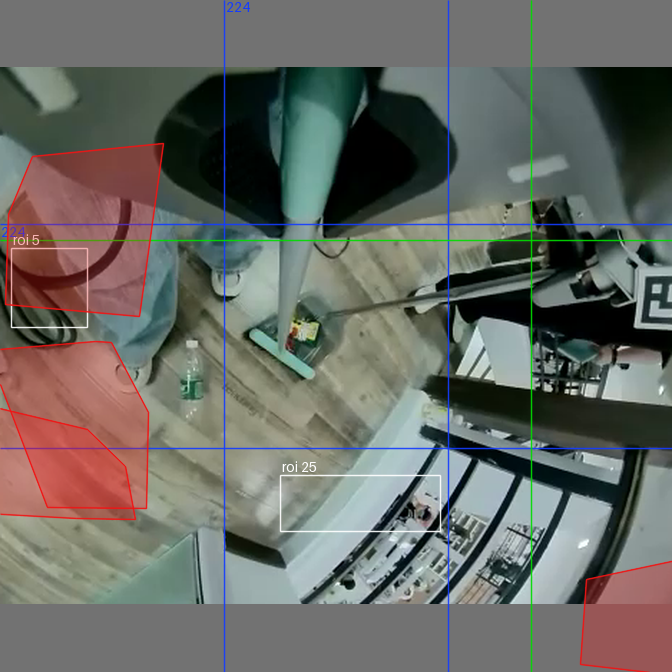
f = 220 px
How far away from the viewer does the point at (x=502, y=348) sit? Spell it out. two hundred forty-three centimetres
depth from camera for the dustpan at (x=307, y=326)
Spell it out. seventy-seven centimetres
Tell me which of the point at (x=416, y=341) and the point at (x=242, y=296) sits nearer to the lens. the point at (x=242, y=296)
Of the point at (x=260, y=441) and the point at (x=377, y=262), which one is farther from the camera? the point at (x=377, y=262)
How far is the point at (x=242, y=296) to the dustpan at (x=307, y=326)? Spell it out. twenty-five centimetres
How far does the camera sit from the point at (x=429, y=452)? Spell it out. ninety-six centimetres
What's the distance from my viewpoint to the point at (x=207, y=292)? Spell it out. sixty-two centimetres
